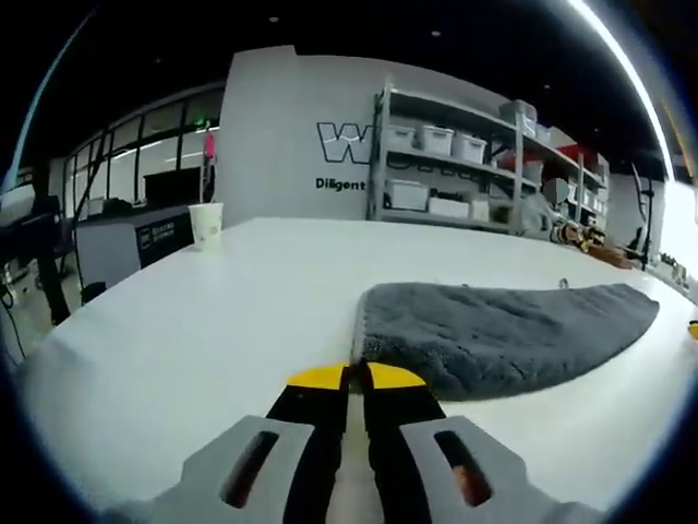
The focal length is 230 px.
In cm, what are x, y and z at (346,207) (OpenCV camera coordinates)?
(-8.3, -59.4, 249.0)

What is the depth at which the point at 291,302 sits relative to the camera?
232 mm

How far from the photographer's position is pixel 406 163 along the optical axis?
237.9 cm

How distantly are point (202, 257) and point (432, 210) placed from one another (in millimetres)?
2109

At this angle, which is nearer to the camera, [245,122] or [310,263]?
[310,263]

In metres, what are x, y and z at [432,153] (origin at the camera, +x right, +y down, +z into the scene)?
(0.679, -0.940, 1.764)

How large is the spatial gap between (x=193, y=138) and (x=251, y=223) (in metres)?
3.10

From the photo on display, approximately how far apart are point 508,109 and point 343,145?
2110mm

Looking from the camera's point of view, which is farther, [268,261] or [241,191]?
[241,191]

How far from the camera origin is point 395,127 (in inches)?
72.41

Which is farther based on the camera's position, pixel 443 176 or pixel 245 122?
pixel 443 176

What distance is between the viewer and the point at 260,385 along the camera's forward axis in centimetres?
12.3

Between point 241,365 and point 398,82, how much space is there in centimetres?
298.5

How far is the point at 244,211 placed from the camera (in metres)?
2.29

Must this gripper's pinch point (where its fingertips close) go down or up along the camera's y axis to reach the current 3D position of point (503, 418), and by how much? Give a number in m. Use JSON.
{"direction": "down", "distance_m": 0.046}

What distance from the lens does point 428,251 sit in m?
0.47

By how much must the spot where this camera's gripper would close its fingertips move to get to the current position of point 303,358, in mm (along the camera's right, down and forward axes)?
(-33, 19, 30)

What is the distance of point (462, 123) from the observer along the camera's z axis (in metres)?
2.10

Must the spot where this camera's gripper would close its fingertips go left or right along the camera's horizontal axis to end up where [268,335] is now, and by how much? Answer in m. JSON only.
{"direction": "left", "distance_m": 0.068}

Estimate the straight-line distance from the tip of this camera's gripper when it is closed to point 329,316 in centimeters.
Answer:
9.2

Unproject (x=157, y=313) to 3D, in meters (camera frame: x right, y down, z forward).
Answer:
(-0.203, 0.053, 0.171)

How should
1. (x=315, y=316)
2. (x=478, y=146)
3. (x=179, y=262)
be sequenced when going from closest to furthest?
(x=315, y=316)
(x=179, y=262)
(x=478, y=146)

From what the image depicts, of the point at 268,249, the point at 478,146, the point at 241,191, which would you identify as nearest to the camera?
the point at 268,249

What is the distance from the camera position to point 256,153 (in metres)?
2.12

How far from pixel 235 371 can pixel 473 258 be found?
466mm

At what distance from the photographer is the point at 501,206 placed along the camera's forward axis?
2.45 m

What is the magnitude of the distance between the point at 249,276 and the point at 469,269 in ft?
1.16
